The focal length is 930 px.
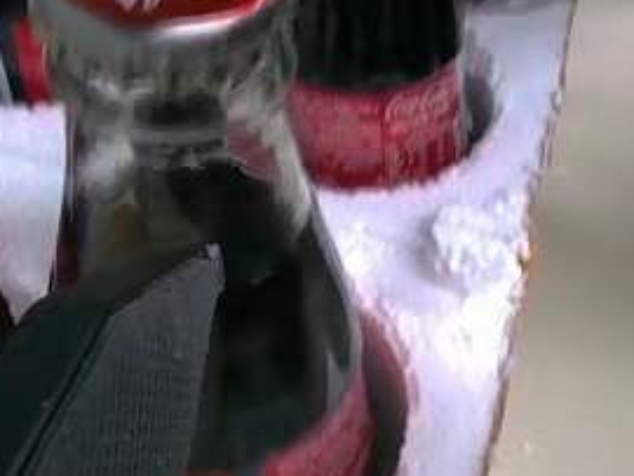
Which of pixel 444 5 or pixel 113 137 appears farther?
pixel 444 5

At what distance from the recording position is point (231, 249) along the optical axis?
125 mm

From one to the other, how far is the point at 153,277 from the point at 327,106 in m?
0.116

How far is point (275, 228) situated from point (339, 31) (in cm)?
7.9

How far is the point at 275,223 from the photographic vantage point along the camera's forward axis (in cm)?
12.8

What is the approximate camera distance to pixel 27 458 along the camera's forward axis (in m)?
0.065

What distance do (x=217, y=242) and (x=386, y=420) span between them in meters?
0.062

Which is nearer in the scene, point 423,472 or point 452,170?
point 423,472

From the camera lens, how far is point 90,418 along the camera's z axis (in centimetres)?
7.1

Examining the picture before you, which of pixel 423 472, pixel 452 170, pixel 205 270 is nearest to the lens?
pixel 205 270

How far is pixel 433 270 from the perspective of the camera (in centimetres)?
18.8

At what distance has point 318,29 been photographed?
19.4 cm

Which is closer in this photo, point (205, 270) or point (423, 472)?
point (205, 270)

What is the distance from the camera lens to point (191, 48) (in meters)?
0.102

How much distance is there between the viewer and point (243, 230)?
12.5 cm

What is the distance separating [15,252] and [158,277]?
0.111 metres

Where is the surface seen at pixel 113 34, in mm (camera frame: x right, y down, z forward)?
(-21, -22, 101)

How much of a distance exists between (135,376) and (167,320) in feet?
0.036

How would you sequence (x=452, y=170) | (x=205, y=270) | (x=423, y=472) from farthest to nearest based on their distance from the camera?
(x=452, y=170)
(x=423, y=472)
(x=205, y=270)

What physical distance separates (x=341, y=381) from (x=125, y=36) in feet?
0.227

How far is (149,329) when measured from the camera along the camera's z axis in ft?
0.278

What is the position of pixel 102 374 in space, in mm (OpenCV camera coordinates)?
(-16, 10, 74)

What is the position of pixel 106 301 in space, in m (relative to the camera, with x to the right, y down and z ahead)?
(-0.017, 0.005, 0.081)
